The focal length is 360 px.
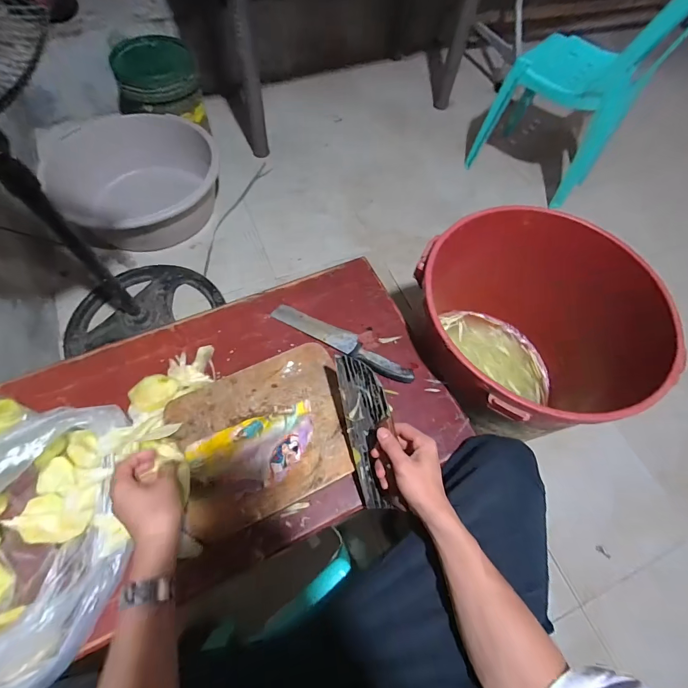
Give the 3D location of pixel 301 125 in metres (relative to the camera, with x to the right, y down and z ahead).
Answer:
(-0.201, -1.021, 1.663)

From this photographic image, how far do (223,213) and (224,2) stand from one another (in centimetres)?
82.1

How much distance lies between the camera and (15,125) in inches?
54.19

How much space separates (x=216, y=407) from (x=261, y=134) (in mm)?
1267

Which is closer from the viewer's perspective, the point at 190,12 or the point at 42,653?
the point at 42,653

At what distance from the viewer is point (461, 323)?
1.028 meters

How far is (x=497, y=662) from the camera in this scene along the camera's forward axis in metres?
0.361

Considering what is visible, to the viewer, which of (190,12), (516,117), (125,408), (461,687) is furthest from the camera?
(516,117)

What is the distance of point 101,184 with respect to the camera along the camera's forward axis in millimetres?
1355

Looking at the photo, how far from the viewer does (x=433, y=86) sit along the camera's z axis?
178.3 centimetres

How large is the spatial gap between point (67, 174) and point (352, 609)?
1.603m

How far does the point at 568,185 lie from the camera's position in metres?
1.400

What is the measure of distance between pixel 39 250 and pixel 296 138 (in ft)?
3.614

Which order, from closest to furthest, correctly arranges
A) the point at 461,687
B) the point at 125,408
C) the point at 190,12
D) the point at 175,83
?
the point at 461,687 < the point at 125,408 < the point at 175,83 < the point at 190,12

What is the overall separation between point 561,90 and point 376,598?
171.2cm

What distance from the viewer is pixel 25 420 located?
54.1cm

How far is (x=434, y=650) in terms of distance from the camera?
1.361 feet

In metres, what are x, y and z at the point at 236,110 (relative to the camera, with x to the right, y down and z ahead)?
(-0.507, -1.104, 1.685)

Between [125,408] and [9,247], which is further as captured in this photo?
[9,247]

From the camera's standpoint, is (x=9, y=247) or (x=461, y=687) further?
(x=9, y=247)

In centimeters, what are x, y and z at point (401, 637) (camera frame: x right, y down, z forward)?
(6.9, 35.1, 42.6)

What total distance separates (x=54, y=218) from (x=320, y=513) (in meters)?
0.793

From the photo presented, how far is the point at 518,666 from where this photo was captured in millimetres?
356
